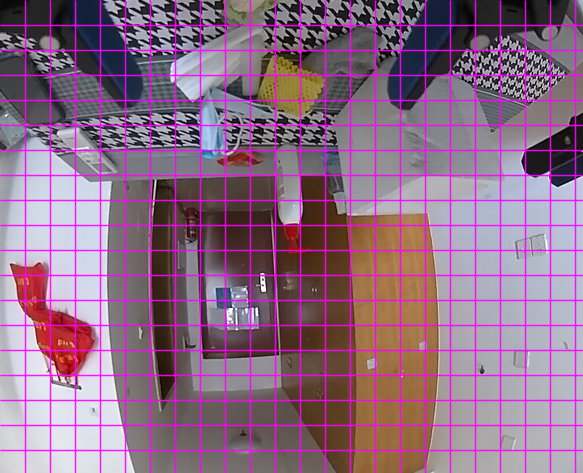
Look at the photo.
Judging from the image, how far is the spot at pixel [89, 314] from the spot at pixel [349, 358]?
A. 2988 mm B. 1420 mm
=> B
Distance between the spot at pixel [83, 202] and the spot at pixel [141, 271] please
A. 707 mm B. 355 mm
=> A
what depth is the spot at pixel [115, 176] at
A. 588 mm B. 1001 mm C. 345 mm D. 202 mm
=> A
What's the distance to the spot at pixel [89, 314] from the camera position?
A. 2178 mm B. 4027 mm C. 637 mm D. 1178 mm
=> D
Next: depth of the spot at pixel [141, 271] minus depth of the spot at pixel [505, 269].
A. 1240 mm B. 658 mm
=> B
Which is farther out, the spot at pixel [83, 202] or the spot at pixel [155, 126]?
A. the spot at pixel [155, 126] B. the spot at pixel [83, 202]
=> B
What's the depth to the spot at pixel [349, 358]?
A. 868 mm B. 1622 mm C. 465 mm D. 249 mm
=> B
